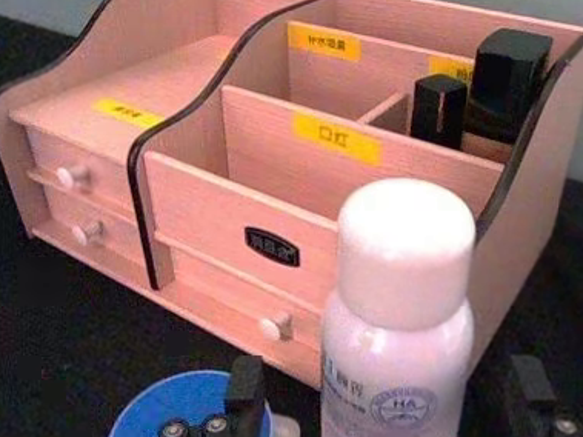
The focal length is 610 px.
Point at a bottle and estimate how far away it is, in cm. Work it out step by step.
Location: (397, 330)
Edges: (322, 340), (471, 342)
Size in pixels = sqrt((471 - 322)**2 + (342 - 340)**2) = 149 px
Actual size ~ 4.1 cm
Depth = focal length * actual size / size in pixels = 610 * 4.1 / 149 = 16.8 cm
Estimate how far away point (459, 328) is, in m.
0.162
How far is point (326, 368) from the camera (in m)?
0.174
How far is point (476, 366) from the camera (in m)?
0.297
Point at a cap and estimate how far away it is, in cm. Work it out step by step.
Location: (403, 228)
Edges: (404, 328), (407, 179)
Size in pixels = sqrt((407 - 404)**2 + (328 - 179)**2) = 149 px
Actual size ~ 3.9 cm
Depth = focal length * actual size / size in pixels = 610 * 3.9 / 149 = 16.0 cm
